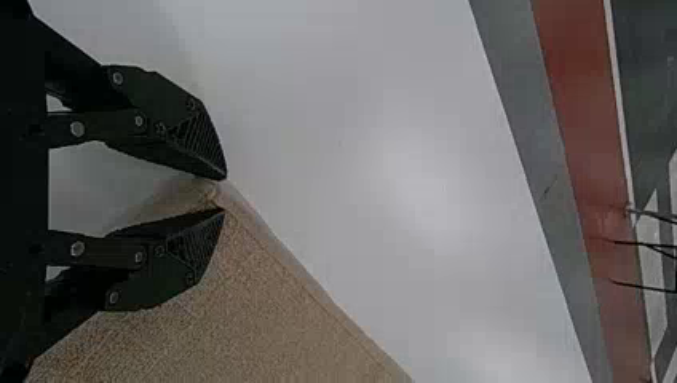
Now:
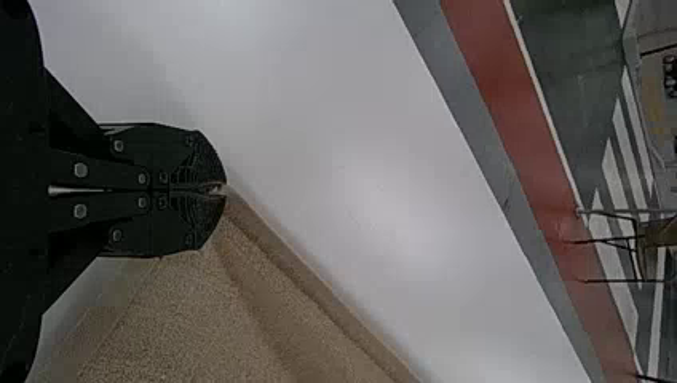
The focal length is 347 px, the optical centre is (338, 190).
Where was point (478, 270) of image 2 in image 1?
[494, 279]
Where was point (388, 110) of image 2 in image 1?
[416, 77]
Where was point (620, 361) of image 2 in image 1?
[633, 364]
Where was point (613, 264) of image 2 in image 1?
[654, 271]
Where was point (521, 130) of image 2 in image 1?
[583, 113]
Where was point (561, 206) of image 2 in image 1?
[609, 202]
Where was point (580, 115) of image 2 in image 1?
[658, 105]
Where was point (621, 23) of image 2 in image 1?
out of view
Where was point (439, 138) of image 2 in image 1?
[477, 118]
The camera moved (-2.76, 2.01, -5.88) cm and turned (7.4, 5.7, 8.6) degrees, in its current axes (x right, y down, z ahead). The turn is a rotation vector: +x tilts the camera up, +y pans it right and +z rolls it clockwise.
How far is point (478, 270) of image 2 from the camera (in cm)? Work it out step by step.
Same point in image 1: (494, 279)
Lens distortion: small
Corrected for the turn = (494, 279) rotated by (-7.4, -5.7, -8.6) degrees = (474, 302)
Shift in y = 302 - 270 = 32 px
Pixels from centre = 302 - 190 = 112 px
Depth = (focal length * move down - pixels from centre * move ahead) / shift = (347 * 2.01 - 112 * (-5.88)) / 32 = (697.47 - (-658.56)) / 32 = 1356.03 / 32 = 42.4 cm
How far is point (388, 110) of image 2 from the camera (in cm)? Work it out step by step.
Same point in image 1: (416, 77)
Lens distortion: small
Corrected for the turn = (416, 77) rotated by (-7.4, -5.7, -8.6) degrees = (365, 119)
Shift in x = 365 - 388 = -23 px
Pixels from centre = 365 - 338 = 27 px
Depth = (focal length * move right - pixels from centre * move ahead) / shift = (347 * (-2.76) - 27 * (-5.88)) / (-23) = (-957.72 - (-158.76)) / (-23) = -798.96 / (-23) = 34.7 cm
